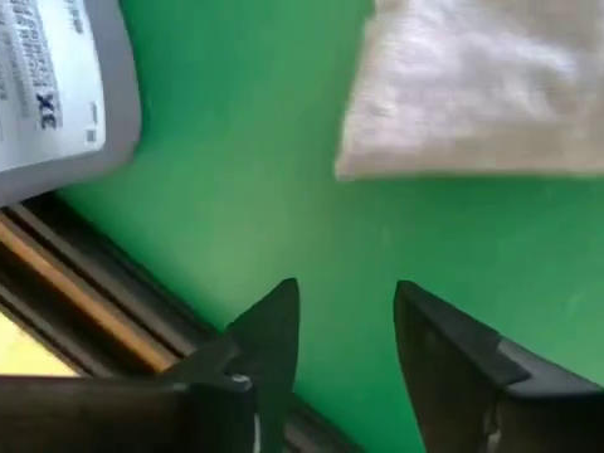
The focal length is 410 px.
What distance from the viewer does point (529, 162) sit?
147 mm

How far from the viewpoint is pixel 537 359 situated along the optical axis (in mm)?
64

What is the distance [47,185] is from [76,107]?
0.028 m

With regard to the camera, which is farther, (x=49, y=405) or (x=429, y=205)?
(x=429, y=205)

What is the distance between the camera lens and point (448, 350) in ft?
0.230

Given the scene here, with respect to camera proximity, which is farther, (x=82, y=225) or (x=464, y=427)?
(x=82, y=225)

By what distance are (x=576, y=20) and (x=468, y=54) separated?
3.3 cm

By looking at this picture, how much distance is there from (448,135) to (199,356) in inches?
4.84

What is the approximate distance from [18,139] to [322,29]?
10.7cm

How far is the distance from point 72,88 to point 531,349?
203mm

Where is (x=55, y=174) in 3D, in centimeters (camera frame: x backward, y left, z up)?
(-13.4, 8.2, 1.7)

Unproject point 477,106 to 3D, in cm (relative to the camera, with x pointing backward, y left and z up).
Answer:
(-14.4, -6.2, 4.2)

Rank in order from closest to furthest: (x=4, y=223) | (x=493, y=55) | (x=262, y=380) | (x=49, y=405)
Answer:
1. (x=49, y=405)
2. (x=262, y=380)
3. (x=493, y=55)
4. (x=4, y=223)

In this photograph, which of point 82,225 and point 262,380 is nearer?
point 262,380

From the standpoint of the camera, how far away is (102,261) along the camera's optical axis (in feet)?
0.680

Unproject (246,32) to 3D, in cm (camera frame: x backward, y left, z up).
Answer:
(-15.6, 2.2, 7.4)

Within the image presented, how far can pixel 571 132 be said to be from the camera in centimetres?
14.0

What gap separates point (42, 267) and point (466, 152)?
0.691 feet

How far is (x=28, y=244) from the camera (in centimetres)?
20.2

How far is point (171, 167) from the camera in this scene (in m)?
0.185

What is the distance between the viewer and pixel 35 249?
0.202m

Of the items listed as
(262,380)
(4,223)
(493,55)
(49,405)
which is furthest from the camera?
(4,223)

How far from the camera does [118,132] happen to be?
0.156 m
